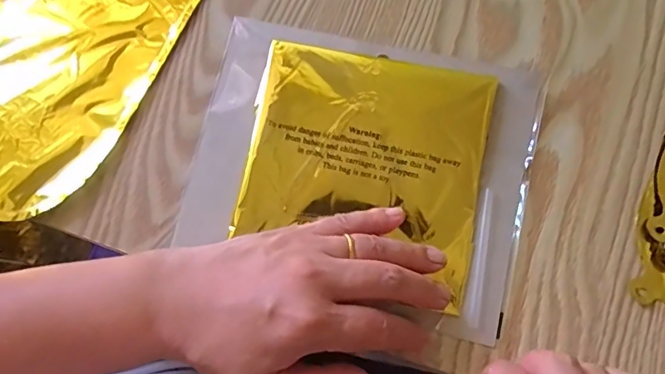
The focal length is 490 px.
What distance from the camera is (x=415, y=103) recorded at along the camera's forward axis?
0.298 m

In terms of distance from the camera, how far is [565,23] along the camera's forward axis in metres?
0.321

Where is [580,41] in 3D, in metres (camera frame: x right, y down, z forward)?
(0.158, -0.092, 0.318)

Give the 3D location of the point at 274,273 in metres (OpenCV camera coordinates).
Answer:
(-0.027, 0.041, 0.232)

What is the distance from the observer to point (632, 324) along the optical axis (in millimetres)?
272

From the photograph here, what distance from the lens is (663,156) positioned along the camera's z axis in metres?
0.295

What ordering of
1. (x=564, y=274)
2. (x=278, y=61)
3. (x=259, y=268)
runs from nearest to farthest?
(x=259, y=268)
(x=564, y=274)
(x=278, y=61)

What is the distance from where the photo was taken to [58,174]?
0.296m

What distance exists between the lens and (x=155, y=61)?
0.319 m

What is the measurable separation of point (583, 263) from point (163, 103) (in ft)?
0.888

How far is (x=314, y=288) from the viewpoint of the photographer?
22.6 centimetres

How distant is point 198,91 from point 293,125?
0.220ft

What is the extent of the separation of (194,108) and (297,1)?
9.7 cm

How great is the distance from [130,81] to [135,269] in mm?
133

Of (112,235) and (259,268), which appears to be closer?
(259,268)

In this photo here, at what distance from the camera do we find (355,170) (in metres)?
0.291

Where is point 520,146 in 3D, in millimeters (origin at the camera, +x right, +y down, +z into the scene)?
(113, -24, 297)

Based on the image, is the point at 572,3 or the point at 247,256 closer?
the point at 247,256

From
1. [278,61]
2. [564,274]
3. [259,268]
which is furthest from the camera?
[278,61]

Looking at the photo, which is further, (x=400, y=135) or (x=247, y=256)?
(x=400, y=135)

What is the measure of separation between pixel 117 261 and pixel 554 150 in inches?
10.00

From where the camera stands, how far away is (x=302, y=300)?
0.726 ft

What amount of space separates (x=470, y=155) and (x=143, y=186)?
0.195m
